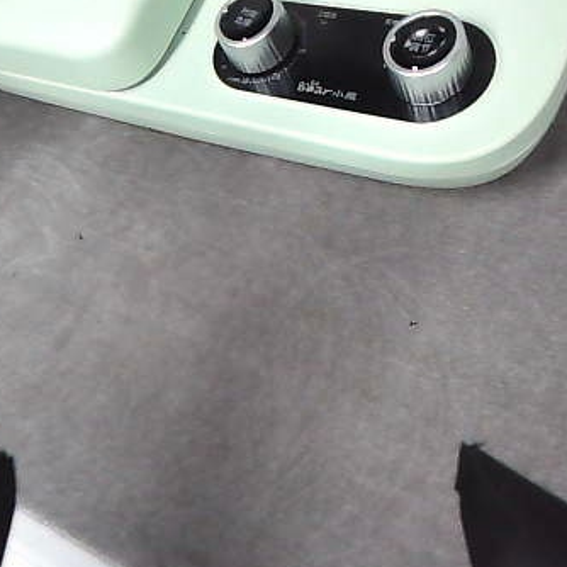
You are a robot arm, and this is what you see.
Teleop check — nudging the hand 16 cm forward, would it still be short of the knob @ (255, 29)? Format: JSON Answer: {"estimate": true}
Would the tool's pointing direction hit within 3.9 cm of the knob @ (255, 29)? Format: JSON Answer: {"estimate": false}
